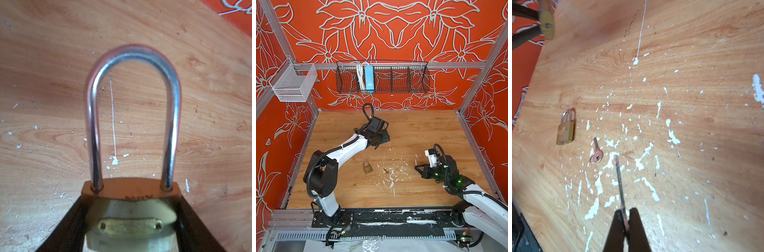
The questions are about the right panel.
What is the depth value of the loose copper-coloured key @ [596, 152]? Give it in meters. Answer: 0.264 meters
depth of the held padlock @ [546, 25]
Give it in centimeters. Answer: 18.5 centimeters
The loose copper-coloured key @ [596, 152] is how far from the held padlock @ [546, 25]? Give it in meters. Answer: 0.179 meters
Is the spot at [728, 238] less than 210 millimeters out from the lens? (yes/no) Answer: yes
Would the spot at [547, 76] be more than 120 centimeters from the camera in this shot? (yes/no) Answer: no
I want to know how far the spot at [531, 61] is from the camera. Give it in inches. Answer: 25.9 inches
